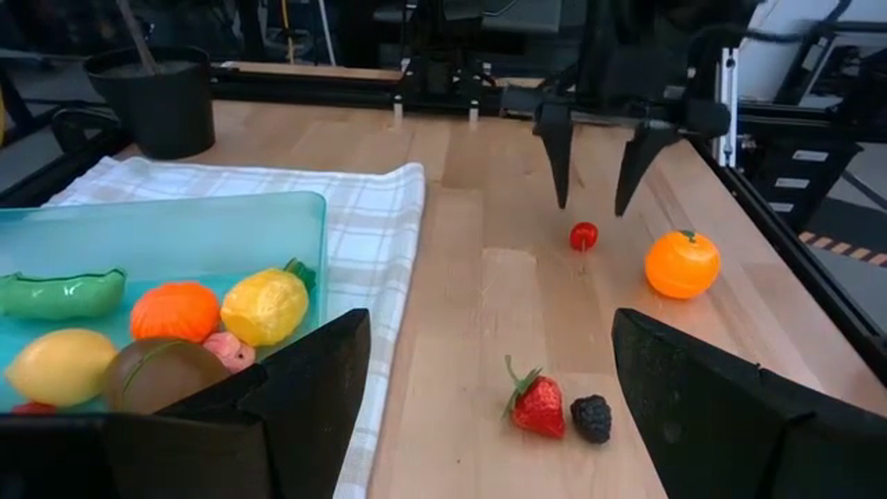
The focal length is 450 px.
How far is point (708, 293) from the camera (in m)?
0.373
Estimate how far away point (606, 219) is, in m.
0.452
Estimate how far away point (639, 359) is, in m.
0.090
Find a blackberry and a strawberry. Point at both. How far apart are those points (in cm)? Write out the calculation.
Blackberry: pixel (589, 409), depth ≈ 26.7 cm
Strawberry: pixel (534, 408), depth ≈ 25.9 cm
Gap across the image ≈ 3.5 cm
Depth gap = 26.7 − 25.9 = 0.8 cm
Distance = √(gap across the image² + depth gap²) = √(3.5² + 0.8²) = 3.6 cm
